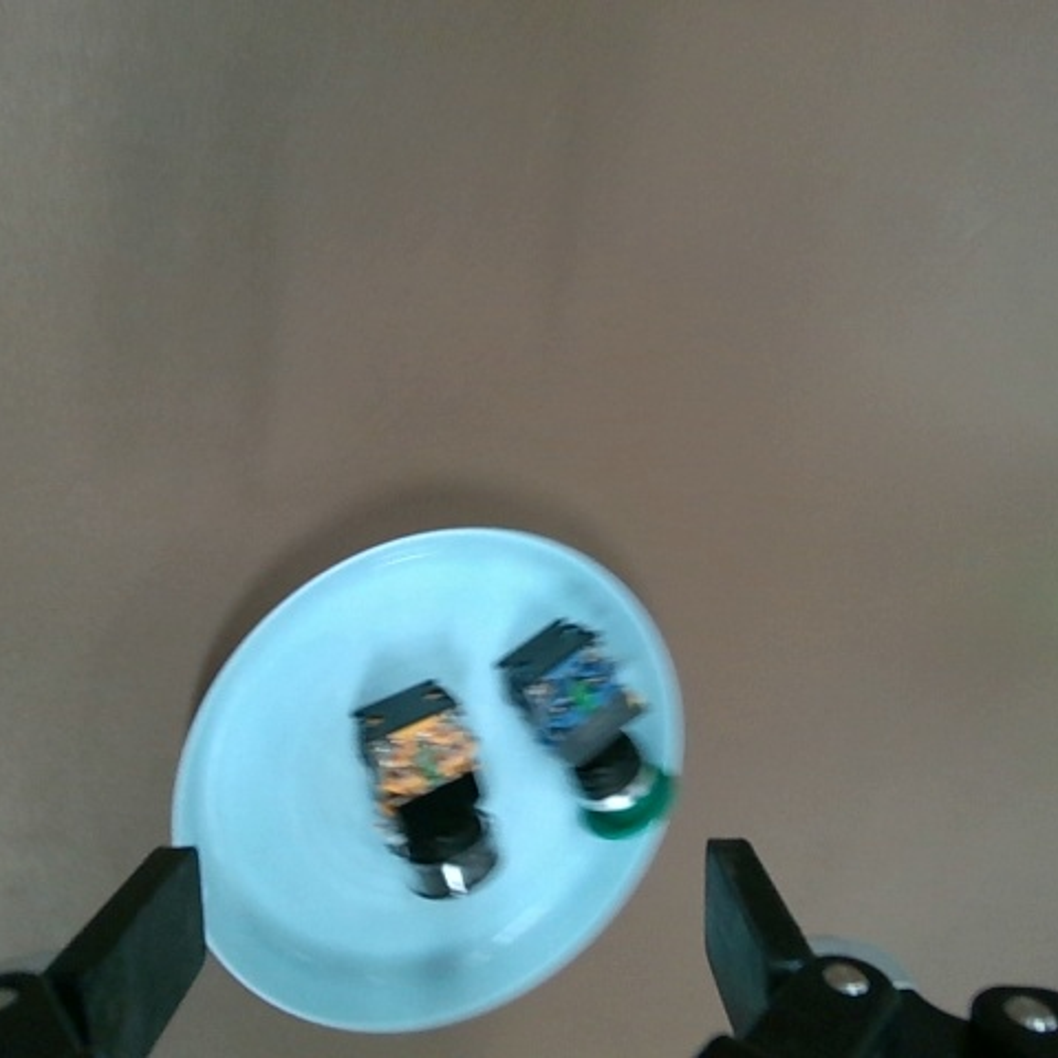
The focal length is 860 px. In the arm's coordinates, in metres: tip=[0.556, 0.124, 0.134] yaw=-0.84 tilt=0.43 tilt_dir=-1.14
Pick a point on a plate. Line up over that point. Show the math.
Plate: pixel (276, 772)
Going straight down, the gripper lands at: (321, 649)
Offset right in the image ≈ -0.018 m
Offset up in the image ≈ -0.041 m
Image right, in the arm's axes = (cos(yaw), sin(yaw)) = (cos(-0.84), sin(-0.84)) = (0.667, -0.745)
Image up, in the arm's axes = (-sin(yaw), cos(yaw)) = (0.745, 0.667)
Move = offset right × image right + offset up × image up = -0.018 × (0.667, -0.745) + (-0.041) × (0.745, 0.667) = (-0.043, -0.014) m
Target = tip + move = (0.556, 0.124) + (-0.043, -0.014) = (0.513, 0.110) m
Distance to move = √((-0.043)² + (-0.014)²) = 0.045 m
Lined up before the move (within 0.02 m)? 0.045 ≥ 0.02, so no
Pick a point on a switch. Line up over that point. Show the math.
Switch: pixel (424, 772)
Going straight down, the gripper lands at: (321, 649)
Offset right in the image ≈ 0.025 m
Offset up in the image ≈ -0.037 m
Image right, in the arm's axes = (cos(yaw), sin(yaw)) = (cos(-0.84), sin(-0.84)) = (0.667, -0.745)
Image up, in the arm's axes = (-sin(yaw), cos(yaw)) = (0.745, 0.667)
Move = offset right × image right + offset up × image up = 0.025 × (0.667, -0.745) + (-0.037) × (0.745, 0.667) = (-0.011, -0.043) m
Target = tip + move = (0.556, 0.124) + (-0.011, -0.043) = (0.545, 0.081) m
Distance to move = √((-0.011)² + (-0.043)²) = 0.044 m
Lined up before the move (within 0.02 m)? 0.044 ≥ 0.02, so no
